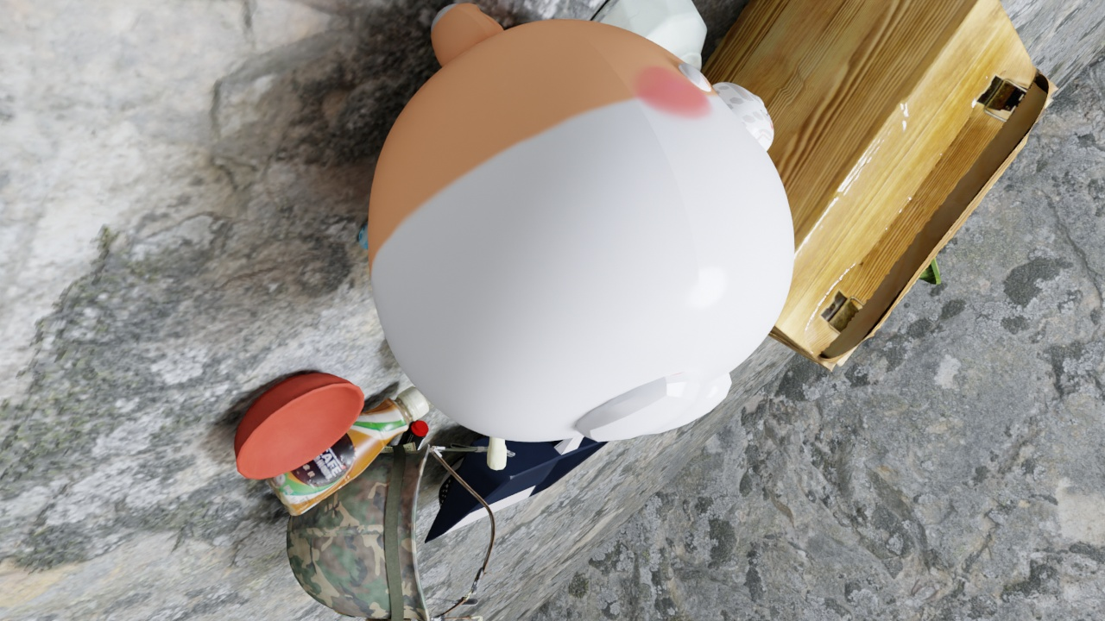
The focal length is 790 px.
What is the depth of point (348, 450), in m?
0.754
